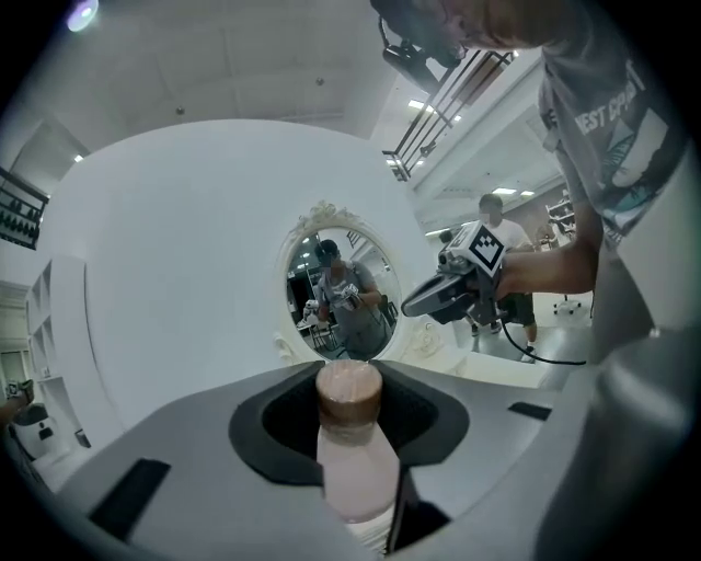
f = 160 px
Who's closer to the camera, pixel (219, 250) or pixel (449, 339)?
pixel (219, 250)
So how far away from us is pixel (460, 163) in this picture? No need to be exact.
1792mm
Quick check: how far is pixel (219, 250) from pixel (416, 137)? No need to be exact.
3612mm
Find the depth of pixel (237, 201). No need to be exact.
548mm
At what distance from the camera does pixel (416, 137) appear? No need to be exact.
2383mm
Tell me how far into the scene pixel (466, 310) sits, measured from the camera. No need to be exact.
243mm
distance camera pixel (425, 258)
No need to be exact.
742mm
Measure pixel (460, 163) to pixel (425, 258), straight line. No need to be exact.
2233mm
